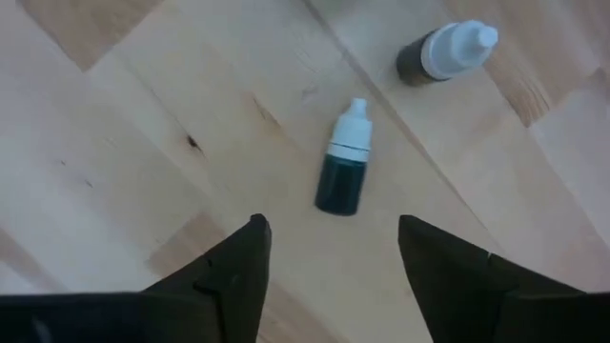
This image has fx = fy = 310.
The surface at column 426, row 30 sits 134 mm from the camera.
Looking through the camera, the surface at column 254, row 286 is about 82 mm away.
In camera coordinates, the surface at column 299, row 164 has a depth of 141 mm.
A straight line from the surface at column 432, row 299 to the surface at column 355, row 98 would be 87 mm long.
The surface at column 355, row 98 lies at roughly 137 mm from the camera.
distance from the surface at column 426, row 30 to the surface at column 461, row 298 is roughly 113 mm
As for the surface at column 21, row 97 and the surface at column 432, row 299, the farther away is the surface at column 21, row 97.
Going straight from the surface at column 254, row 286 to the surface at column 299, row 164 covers 69 mm.
